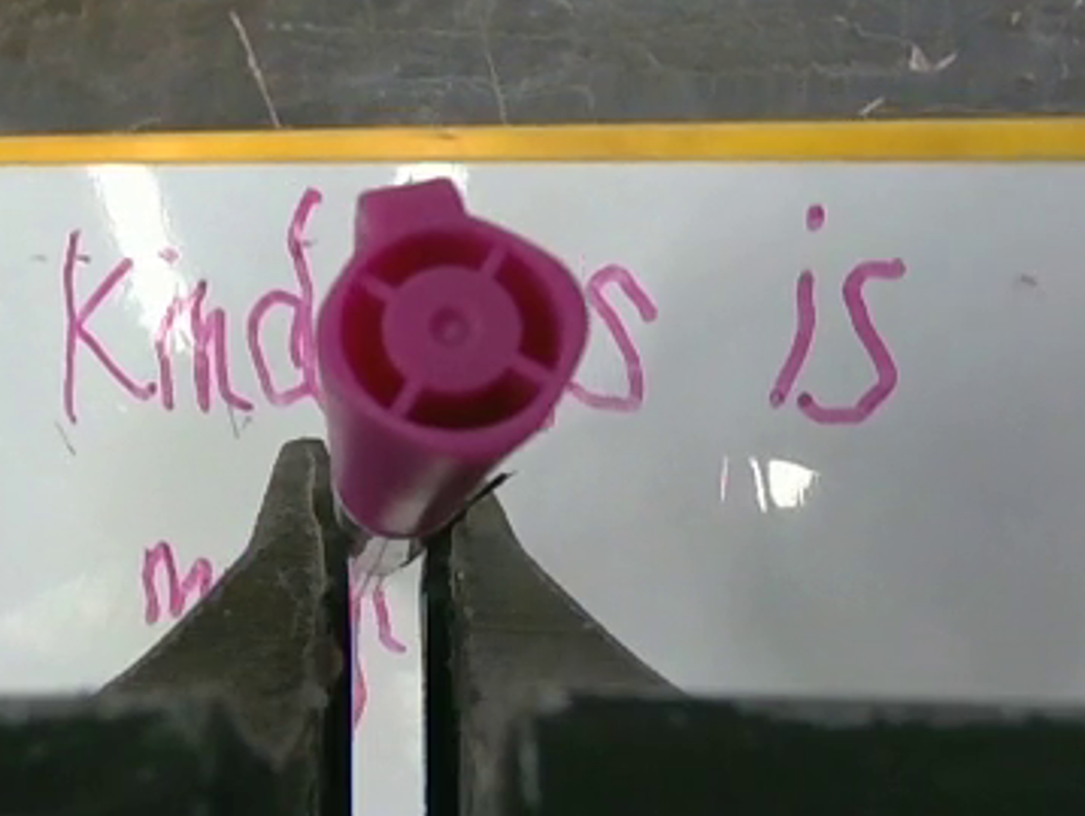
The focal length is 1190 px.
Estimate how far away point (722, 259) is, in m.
0.18
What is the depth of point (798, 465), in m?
0.18
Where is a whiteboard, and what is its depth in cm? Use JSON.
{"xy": [944, 408], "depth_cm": 17.0}
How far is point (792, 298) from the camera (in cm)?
17.7
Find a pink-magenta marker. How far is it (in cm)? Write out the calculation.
Location: (453, 323)
Edges: (319, 324), (553, 407)
Span in the image = sqrt((553 - 319)^2 + (407 - 324)^2) = 248 px
True span ≈ 1.3 cm
Distance from the camera = focal length * true span / span in the image = 1190 * 1.3 / 248 = 6.2 cm
